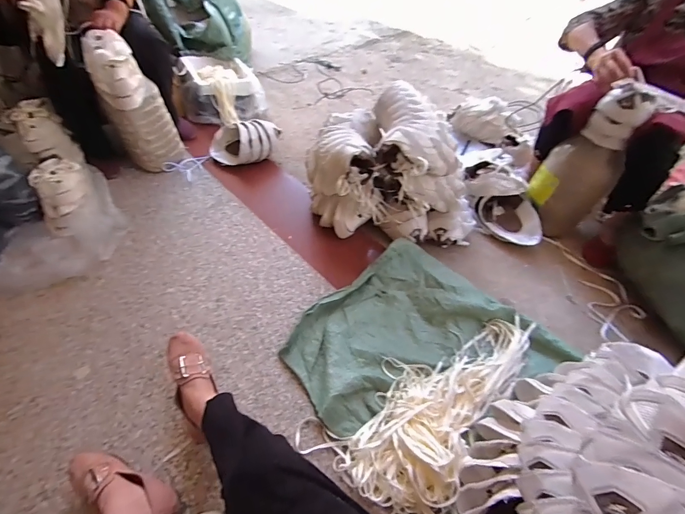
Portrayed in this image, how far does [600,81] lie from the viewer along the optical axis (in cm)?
108.0

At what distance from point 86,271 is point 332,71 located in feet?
5.793

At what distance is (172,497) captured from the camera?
673 millimetres

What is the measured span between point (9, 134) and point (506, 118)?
206.0cm

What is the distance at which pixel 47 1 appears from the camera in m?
0.862

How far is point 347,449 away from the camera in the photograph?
0.758 meters

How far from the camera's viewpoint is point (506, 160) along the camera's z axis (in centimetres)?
137.9

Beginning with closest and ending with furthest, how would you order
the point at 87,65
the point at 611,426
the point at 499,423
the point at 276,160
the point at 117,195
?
the point at 611,426
the point at 499,423
the point at 87,65
the point at 117,195
the point at 276,160

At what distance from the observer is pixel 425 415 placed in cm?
78.0

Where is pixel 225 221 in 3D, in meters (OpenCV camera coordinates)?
(-0.396, -0.119, 1.164)

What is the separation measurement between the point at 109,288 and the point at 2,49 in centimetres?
103.2

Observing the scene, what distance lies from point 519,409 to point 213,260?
2.899 ft

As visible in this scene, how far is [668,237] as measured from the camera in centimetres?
102.7

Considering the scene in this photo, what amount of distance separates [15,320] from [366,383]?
0.956m

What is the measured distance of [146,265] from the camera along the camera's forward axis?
105.1 cm

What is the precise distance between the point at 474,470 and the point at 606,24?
1.432m

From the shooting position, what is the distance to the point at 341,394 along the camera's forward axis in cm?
78.3

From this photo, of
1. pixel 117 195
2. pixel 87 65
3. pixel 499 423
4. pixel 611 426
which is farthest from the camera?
pixel 117 195

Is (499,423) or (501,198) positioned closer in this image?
(499,423)

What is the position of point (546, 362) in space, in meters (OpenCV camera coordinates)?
(0.511, 0.265, 0.918)

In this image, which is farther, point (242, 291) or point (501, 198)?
point (501, 198)

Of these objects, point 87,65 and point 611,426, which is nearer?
point 611,426

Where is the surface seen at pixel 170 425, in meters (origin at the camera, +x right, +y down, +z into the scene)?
(-0.396, 0.387, 0.793)
